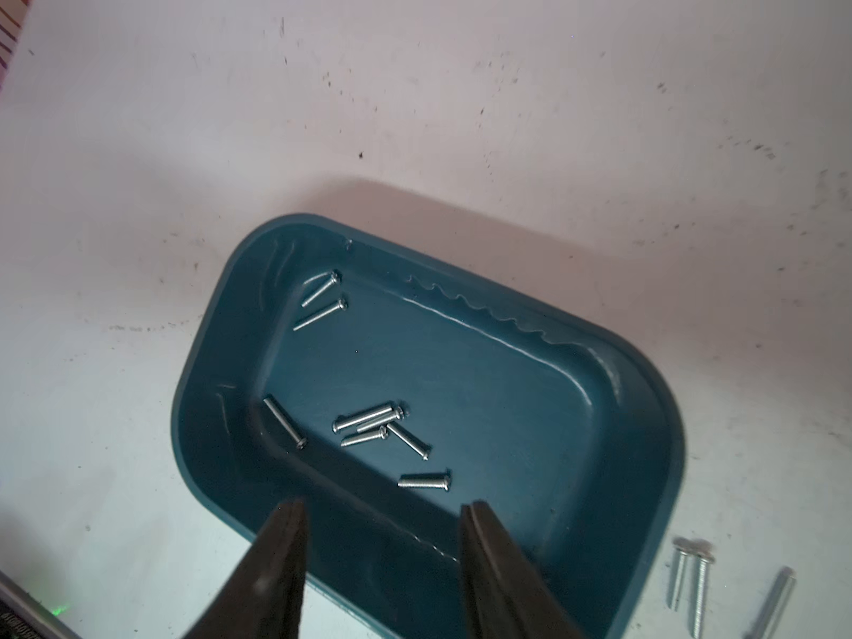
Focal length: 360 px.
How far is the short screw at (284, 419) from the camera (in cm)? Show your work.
Actual size ≈ 4.2 cm
Edges: (268, 397), (303, 446)
Size in the image = sqrt((303 - 268)^2 + (446 - 397)^2) = 60 px
Distance from the camera = focal length * actual size / size in the image = 360 * 4.2 / 60 = 25.2 cm
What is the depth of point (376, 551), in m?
0.212
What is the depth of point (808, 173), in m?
0.206
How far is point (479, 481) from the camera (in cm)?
22.4
